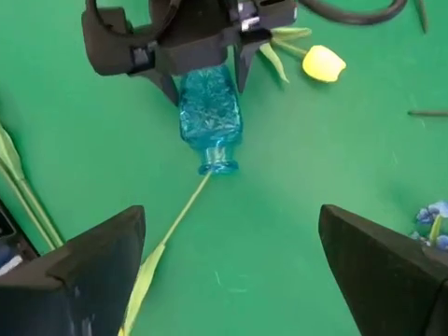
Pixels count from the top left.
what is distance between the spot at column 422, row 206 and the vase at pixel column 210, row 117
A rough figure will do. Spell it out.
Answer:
two hundred seventy-four millimetres
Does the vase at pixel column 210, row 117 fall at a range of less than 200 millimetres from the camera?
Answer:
no
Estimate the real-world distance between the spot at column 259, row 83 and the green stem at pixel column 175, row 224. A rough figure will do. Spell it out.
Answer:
two hundred nine millimetres
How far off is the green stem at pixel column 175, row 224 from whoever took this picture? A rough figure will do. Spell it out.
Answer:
three hundred eighty-eight millimetres
